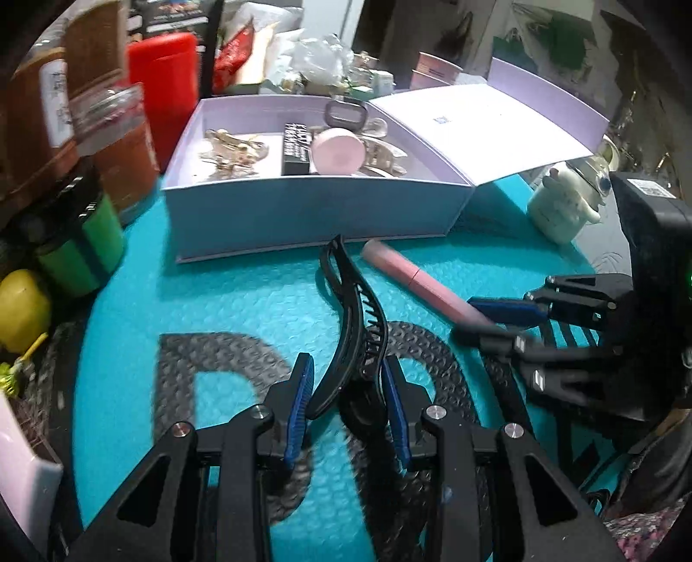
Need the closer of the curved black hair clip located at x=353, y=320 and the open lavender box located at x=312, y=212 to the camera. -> The curved black hair clip
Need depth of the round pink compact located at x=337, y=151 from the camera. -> Around 0.22 m
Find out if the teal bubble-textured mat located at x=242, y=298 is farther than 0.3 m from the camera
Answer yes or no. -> No
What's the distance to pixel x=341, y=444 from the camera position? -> Around 0.11 m
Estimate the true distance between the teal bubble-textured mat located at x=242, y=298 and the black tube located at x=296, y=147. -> Around 0.17 m
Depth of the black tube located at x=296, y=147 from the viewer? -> Around 0.23 m
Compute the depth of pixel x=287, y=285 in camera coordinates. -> Around 0.16 m
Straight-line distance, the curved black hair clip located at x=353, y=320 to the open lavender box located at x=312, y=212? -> Around 0.07 m
